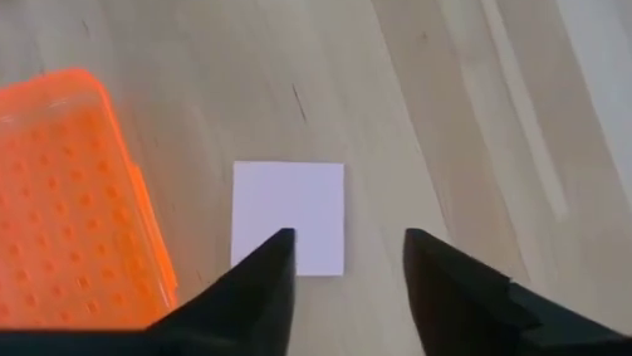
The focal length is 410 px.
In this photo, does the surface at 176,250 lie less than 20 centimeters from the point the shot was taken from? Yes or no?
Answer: No
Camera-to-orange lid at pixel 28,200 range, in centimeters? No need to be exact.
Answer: 26 centimeters
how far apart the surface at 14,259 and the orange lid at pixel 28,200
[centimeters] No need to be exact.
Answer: 4 centimeters
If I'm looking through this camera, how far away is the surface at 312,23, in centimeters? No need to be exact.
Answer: 30 centimeters
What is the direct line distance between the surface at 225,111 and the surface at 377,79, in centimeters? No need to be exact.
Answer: 11 centimeters
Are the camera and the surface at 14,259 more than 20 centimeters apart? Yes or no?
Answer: Yes
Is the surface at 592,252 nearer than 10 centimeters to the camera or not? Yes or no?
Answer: No
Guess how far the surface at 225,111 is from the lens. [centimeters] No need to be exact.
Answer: 28 centimeters
